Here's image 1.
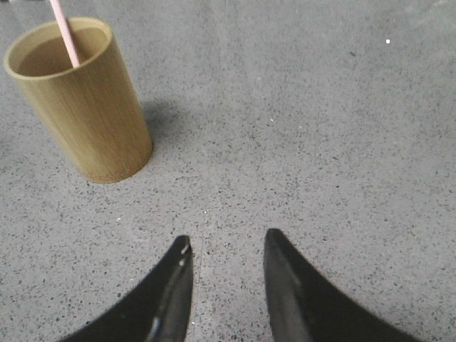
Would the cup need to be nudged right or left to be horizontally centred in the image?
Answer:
right
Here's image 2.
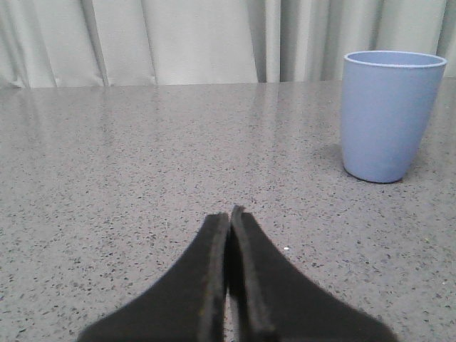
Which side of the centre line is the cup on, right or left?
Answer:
right
